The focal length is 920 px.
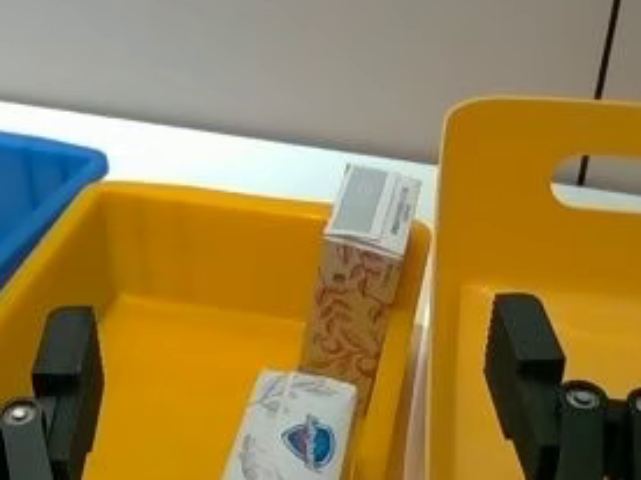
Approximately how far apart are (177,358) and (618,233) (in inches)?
9.47

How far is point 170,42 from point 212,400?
293 mm

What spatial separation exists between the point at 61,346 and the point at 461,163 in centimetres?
32.9

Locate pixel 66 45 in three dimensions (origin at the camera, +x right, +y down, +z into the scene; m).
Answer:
(-0.184, -0.141, 0.648)

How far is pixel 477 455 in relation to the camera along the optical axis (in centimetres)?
42.1

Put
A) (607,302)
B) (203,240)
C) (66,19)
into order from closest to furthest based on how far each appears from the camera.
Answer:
1. (203,240)
2. (607,302)
3. (66,19)

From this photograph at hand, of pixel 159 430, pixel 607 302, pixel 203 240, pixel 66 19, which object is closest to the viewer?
pixel 159 430

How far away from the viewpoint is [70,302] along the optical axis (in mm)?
436

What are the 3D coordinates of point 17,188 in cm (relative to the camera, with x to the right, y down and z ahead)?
(-17.2, -2.9, 50.7)

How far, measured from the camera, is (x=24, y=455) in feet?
0.483

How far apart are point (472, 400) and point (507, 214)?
4.07 inches

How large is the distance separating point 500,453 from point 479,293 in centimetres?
11.1

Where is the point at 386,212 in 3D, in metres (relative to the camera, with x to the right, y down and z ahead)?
(0.026, -0.011, 0.368)

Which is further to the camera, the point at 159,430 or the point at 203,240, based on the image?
the point at 203,240

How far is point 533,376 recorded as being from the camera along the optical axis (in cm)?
16.9

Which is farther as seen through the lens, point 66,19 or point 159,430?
point 66,19

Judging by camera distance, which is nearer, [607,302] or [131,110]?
[607,302]

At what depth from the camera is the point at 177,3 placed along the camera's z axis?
610 mm

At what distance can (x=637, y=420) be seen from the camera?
15.6 cm

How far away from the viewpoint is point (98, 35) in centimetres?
63.8

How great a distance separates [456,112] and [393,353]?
140mm

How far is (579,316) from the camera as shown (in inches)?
19.89

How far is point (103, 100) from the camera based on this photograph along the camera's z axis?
670 millimetres
